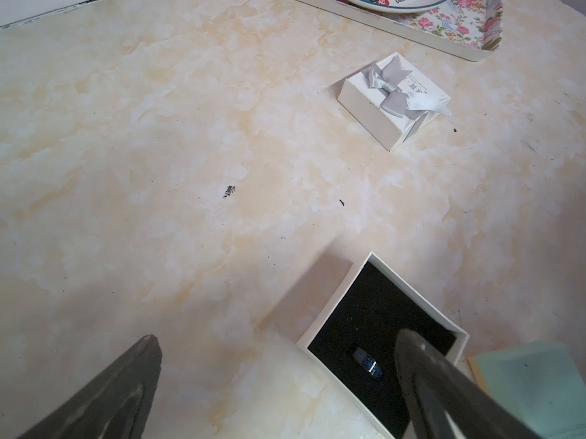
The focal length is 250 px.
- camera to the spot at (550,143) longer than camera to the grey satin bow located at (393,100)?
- yes
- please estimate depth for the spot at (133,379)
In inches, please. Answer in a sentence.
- The camera sees the spot at (133,379) at a depth of 3.1 in.
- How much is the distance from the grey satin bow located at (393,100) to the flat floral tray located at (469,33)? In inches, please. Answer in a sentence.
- The grey satin bow located at (393,100) and the flat floral tray located at (469,33) sit about 8.1 in from each other.
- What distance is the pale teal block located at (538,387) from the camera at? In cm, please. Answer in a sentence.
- The pale teal block located at (538,387) is at a depth of 15.8 cm.
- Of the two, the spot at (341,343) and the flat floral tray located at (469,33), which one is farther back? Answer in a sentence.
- Between the spot at (341,343) and the flat floral tray located at (469,33), the greater distance from the camera belongs to the flat floral tray located at (469,33).
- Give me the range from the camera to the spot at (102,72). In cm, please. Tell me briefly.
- The spot at (102,72) sits 23.0 cm from the camera.
